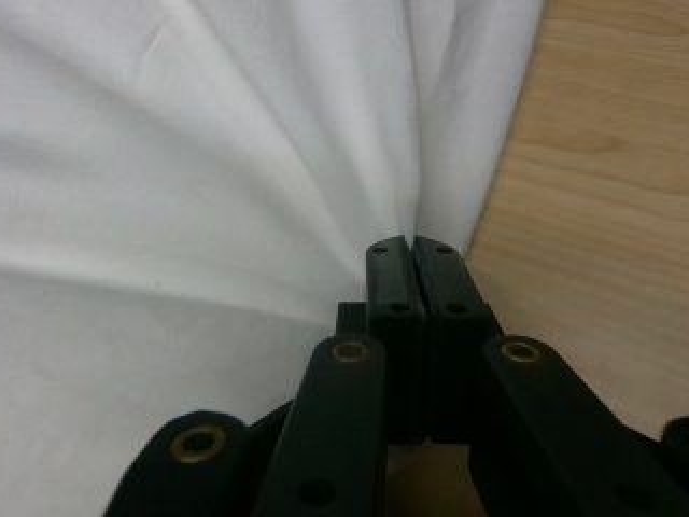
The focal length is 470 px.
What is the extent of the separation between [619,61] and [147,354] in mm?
161

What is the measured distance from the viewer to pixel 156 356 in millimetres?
96

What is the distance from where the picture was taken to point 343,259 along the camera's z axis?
0.328 feet

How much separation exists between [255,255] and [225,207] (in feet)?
0.056

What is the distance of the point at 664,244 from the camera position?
0.115 metres

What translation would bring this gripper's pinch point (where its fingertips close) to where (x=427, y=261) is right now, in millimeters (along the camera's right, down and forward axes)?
(3, -6, -24)

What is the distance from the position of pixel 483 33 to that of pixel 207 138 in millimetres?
93

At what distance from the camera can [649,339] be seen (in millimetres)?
104

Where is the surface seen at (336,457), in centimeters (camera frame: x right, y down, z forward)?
(-0.1, 2.2, 5.2)

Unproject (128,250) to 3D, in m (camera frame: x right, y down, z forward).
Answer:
(-0.050, -0.002, 0.110)

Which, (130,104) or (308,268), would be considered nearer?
(308,268)

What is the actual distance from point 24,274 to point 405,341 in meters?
0.090

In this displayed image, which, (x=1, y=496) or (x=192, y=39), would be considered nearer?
(x=1, y=496)

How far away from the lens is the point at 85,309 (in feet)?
0.335

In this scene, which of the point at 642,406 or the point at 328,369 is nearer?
the point at 328,369

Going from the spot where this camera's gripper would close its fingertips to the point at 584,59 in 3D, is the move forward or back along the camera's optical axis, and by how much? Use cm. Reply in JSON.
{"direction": "forward", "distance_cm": 3.7}

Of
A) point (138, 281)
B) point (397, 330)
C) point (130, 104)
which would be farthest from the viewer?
point (130, 104)

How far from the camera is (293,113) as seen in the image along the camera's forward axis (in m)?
0.131

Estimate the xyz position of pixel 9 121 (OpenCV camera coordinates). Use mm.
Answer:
(-101, -42, 145)

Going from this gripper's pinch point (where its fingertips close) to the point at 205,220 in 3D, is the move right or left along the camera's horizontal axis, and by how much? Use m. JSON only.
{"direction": "left", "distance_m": 0.045}

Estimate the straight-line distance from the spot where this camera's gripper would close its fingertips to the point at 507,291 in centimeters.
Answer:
2.7

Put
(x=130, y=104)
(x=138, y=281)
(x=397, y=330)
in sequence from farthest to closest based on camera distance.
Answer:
(x=130, y=104) > (x=138, y=281) > (x=397, y=330)

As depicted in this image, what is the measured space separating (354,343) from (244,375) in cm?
3.1

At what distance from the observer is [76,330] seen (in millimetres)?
100

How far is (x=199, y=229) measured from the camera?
11.0 centimetres

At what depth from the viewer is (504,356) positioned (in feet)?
0.223
